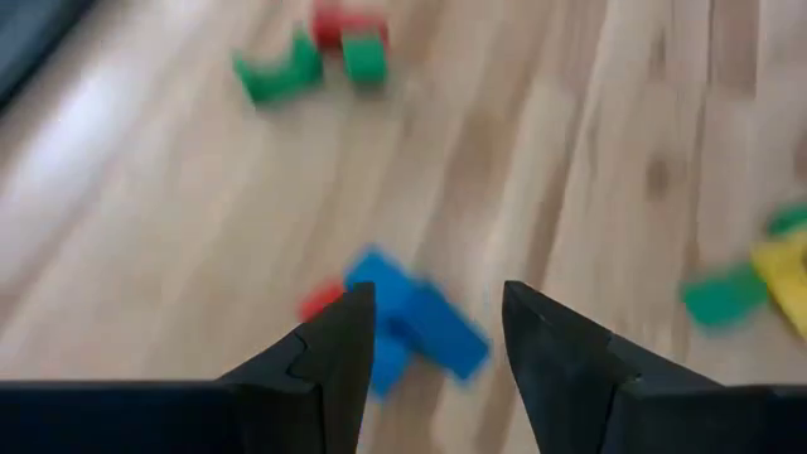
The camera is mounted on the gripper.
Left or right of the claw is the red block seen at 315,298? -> Should be left.
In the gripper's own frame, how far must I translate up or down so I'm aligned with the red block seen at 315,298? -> Shift 6.7 centimeters down.
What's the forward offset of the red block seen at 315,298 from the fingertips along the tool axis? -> About 12.2 centimeters along the axis.
